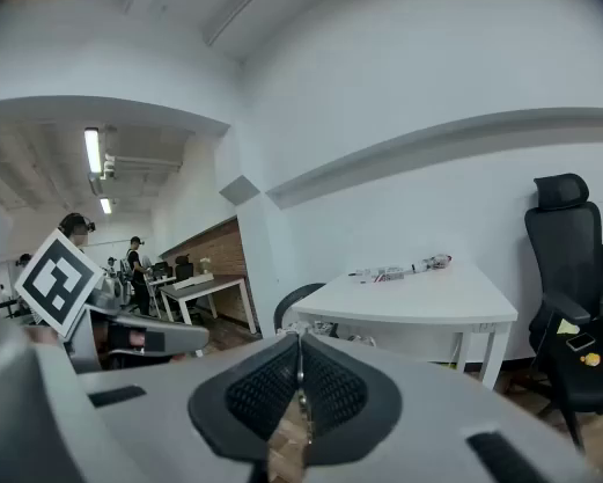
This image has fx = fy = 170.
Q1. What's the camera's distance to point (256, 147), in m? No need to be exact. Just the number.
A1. 1.4

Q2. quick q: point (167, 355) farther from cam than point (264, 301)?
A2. no

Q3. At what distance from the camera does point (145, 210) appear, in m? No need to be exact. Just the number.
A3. 4.8

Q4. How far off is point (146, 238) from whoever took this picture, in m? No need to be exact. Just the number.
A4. 4.7

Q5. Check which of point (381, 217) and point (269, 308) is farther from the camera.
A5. point (269, 308)

